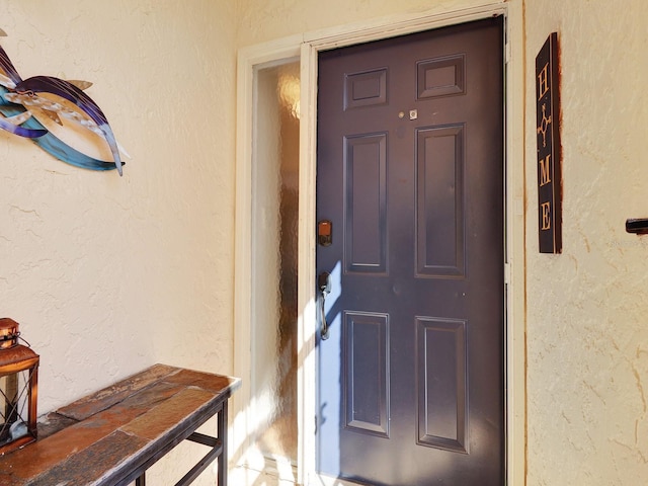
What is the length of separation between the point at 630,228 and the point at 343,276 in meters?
1.13

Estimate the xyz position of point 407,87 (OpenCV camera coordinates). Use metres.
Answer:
(0.38, -0.71, 1.44)

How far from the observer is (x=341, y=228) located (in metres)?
1.54

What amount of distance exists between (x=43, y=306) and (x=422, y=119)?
152cm

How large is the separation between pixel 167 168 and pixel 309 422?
52.3 inches

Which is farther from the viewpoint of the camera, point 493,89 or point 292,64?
point 292,64

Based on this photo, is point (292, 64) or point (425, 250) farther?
point (292, 64)

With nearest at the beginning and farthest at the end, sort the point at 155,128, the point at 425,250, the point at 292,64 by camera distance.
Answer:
1. the point at 155,128
2. the point at 425,250
3. the point at 292,64

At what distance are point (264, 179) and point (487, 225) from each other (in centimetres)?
111

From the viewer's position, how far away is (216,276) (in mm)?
1538

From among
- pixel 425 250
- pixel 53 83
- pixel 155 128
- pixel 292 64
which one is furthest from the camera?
pixel 292 64

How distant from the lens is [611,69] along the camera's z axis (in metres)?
0.62

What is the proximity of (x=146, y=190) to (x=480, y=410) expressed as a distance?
160cm

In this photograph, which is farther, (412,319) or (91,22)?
(412,319)

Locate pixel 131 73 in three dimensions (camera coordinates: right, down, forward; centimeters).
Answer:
(-67, -59, 109)

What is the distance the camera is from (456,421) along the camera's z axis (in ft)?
4.46

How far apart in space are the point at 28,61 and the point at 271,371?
1510mm

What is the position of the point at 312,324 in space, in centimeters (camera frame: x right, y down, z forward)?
(-6, 40, 155)

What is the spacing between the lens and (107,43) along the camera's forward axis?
3.33 feet

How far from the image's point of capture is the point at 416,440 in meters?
1.41

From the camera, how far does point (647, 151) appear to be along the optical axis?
0.52 m

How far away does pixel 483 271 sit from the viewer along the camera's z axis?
4.40ft

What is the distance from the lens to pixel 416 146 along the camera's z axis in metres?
1.43
